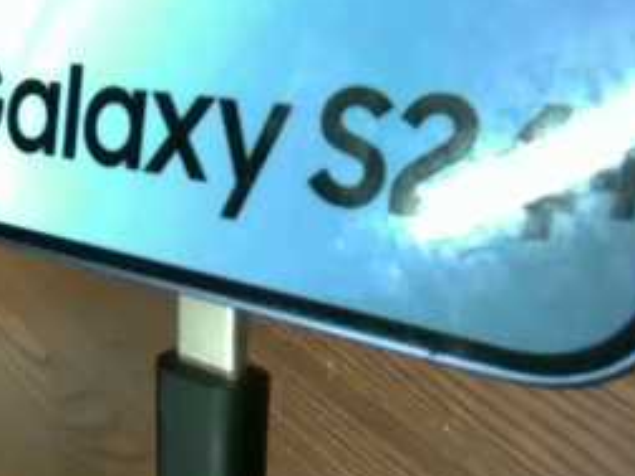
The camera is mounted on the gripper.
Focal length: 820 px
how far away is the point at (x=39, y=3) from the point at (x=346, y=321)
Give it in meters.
0.043 m

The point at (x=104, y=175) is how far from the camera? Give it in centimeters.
7.4 cm

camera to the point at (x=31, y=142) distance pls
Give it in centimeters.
7.8 cm

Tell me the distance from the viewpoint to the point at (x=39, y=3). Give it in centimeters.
7.7 cm

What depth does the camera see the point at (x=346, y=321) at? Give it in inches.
2.5 in

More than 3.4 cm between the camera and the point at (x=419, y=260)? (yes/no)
Yes

